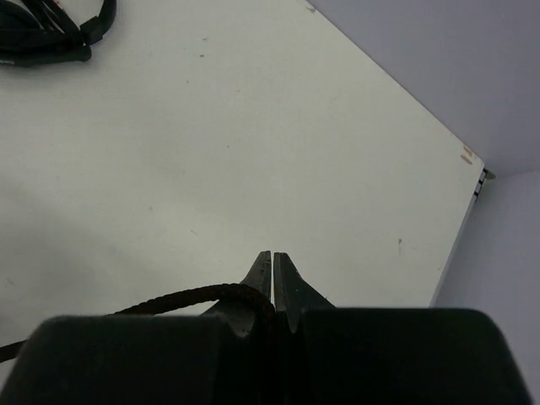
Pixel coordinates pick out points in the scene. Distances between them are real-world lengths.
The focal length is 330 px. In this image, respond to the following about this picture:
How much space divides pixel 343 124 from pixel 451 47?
0.193 meters

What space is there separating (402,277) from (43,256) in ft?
1.686

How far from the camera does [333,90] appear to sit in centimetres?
55.1

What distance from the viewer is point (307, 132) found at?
1.713 ft

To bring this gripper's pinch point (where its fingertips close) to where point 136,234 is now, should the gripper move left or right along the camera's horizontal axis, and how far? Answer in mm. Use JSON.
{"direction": "left", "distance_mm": 171}

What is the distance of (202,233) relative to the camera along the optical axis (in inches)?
17.48

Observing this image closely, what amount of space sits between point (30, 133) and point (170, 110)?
0.165 m

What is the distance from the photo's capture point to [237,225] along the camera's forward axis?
1.518 ft

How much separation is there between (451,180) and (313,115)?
30.2 cm

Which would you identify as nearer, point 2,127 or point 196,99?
point 2,127

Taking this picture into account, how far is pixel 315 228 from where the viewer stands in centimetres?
50.6

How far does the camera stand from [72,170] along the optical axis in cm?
39.8

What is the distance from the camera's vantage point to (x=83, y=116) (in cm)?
41.0

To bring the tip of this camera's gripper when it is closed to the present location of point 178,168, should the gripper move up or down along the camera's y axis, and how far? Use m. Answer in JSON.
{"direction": "up", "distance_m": 0.072}

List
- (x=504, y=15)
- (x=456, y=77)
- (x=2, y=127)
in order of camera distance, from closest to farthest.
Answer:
(x=2, y=127) < (x=504, y=15) < (x=456, y=77)

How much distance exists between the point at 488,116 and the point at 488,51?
0.127 meters

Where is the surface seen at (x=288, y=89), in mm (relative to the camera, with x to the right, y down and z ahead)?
(23, -181, 521)

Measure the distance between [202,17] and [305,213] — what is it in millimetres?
328

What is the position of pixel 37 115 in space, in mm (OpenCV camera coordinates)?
(-283, -107, 392)

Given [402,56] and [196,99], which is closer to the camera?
[196,99]

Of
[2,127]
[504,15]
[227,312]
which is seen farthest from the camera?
[504,15]

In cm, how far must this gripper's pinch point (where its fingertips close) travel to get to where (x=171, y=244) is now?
31.0

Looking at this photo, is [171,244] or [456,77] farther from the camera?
[456,77]

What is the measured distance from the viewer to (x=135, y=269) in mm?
409

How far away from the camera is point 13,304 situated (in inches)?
14.21

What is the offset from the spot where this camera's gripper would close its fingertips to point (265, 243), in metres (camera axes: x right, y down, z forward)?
(-0.011, 0.032, 0.325)

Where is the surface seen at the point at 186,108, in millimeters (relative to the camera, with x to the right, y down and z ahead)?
(-122, -133, 458)
